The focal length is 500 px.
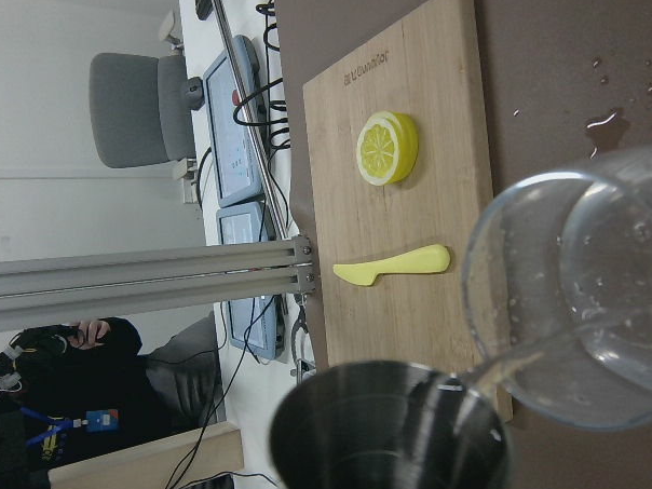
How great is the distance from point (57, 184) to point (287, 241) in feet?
6.636

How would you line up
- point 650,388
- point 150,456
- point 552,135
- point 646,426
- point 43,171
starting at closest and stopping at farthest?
point 650,388 < point 646,426 < point 552,135 < point 150,456 < point 43,171

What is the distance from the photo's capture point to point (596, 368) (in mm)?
144

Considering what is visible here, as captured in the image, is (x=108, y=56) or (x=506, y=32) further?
(x=108, y=56)

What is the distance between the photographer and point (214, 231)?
1.212 metres

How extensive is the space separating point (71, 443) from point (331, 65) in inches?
49.69

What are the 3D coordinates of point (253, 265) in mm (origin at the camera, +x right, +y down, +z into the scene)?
(-83, 23, 571)

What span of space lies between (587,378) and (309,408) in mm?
126

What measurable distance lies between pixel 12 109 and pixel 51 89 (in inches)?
7.42

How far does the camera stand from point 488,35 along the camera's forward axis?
0.370 meters

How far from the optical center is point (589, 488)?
326mm

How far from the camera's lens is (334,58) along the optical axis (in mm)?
541

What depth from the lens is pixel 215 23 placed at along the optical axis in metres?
1.112

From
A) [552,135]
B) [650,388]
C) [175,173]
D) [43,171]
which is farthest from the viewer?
[43,171]

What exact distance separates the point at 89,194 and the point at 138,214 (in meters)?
0.230

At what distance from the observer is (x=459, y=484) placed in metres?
0.217

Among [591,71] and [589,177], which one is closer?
[589,177]

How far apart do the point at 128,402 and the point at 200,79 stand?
2.939 ft

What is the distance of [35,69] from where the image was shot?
7.341 feet

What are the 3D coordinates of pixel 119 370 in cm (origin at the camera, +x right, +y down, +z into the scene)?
(-58.8, 36.0, 143.3)

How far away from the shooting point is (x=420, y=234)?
1.394 feet

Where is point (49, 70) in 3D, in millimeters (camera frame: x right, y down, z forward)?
(-1240, -779, 2266)

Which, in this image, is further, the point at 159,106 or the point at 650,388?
the point at 159,106
